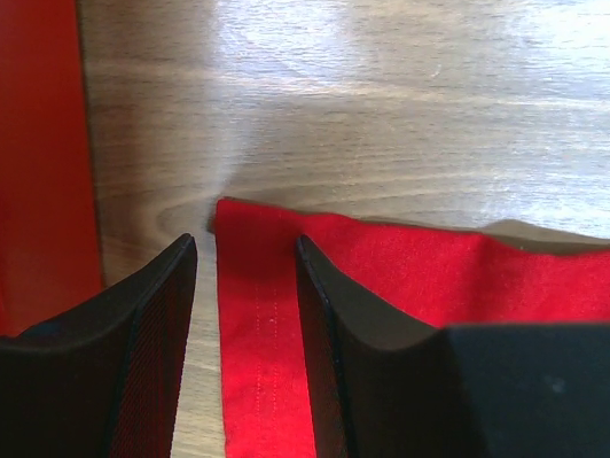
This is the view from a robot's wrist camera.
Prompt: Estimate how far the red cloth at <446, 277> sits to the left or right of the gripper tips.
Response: 6.6 centimetres right.

